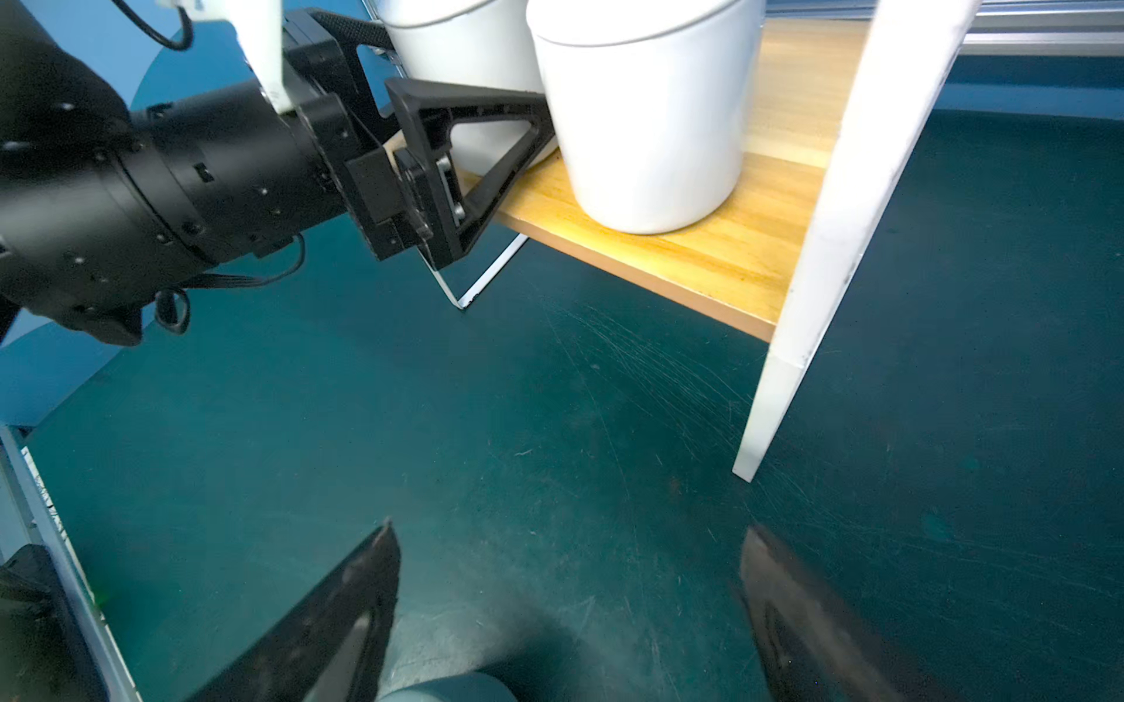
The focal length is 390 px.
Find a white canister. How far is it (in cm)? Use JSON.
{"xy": [646, 66], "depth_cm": 11.8}
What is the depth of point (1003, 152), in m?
0.352
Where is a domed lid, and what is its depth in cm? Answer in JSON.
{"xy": [579, 23], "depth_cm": 11.8}
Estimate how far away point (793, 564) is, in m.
0.079
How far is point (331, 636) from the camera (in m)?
0.076
